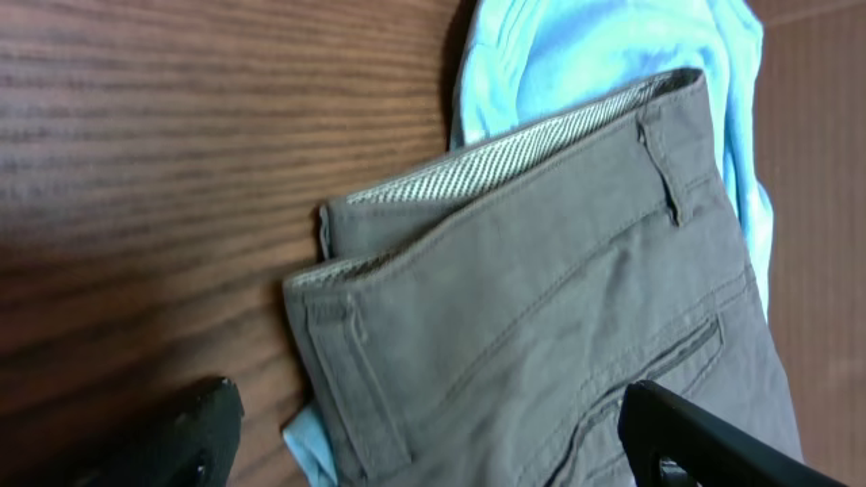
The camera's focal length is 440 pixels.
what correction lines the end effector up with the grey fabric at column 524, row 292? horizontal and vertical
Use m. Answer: Right by 0.029 m / up by 0.000 m
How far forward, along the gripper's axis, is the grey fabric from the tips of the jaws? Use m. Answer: 0.046 m
